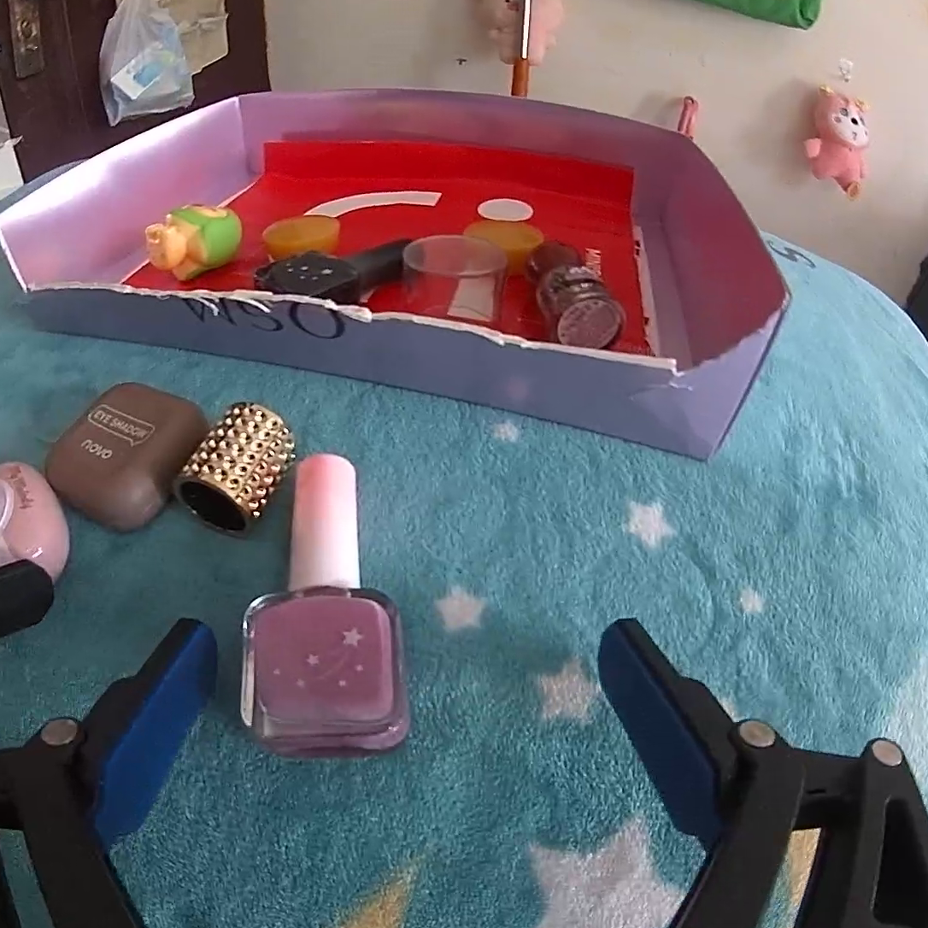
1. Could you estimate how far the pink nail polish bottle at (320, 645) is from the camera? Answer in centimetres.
10.3 centimetres
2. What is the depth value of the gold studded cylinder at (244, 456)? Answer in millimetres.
133 millimetres
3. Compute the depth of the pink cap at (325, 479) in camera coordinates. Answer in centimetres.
13.5 centimetres
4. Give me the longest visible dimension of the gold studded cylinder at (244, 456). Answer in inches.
1.4 inches
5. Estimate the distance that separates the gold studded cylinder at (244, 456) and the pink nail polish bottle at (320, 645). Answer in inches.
2.2 inches
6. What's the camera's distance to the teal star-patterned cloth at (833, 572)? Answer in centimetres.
12.7 centimetres
